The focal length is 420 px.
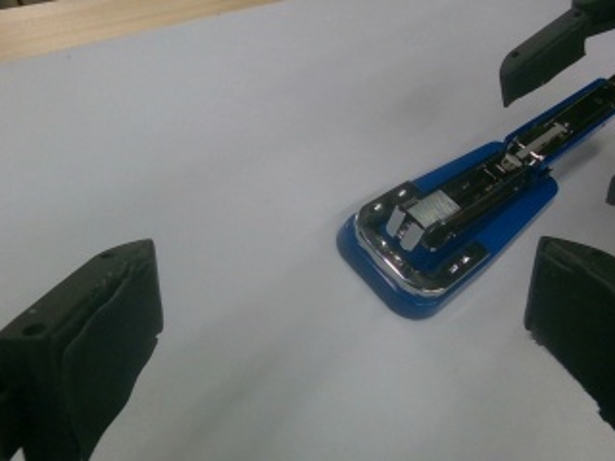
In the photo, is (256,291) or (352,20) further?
(352,20)

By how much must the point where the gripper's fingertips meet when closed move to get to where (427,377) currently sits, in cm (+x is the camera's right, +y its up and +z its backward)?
(4.0, -5.2, -5.5)

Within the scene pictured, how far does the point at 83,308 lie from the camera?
65 mm

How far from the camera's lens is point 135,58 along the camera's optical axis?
0.263 metres

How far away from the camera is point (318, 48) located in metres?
0.304

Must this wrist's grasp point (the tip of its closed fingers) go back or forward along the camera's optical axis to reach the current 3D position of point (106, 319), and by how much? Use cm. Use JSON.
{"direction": "back", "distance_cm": 4.4}

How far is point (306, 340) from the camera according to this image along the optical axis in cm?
17.0

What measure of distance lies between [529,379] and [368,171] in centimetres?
12.7

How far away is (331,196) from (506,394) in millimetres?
120

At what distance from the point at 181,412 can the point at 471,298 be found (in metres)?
0.134

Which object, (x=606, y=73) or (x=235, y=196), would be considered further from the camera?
(x=606, y=73)

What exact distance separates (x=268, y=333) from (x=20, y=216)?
0.404 feet

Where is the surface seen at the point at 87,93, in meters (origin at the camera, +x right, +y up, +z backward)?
(-0.127, 0.079, -0.237)

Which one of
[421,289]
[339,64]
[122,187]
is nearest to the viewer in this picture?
[421,289]

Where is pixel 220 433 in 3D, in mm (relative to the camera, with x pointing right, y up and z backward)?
(-31, -71, -145)

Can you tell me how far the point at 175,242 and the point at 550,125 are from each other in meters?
0.210

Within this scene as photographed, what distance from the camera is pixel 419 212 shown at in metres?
0.172

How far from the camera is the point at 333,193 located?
0.725 ft

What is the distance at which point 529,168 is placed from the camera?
0.214 metres

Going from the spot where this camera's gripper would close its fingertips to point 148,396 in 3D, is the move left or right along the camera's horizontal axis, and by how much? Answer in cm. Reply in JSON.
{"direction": "left", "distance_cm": 6.5}

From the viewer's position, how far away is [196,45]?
282 mm

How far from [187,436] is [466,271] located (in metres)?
0.130

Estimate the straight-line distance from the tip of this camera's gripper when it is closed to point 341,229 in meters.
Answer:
0.084

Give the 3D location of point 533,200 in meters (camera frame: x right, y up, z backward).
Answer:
(0.121, 0.016, -0.225)

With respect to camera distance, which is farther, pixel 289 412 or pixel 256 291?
pixel 256 291

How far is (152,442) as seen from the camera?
0.459 ft

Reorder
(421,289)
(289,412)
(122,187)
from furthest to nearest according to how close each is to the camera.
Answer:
(122,187) > (421,289) > (289,412)
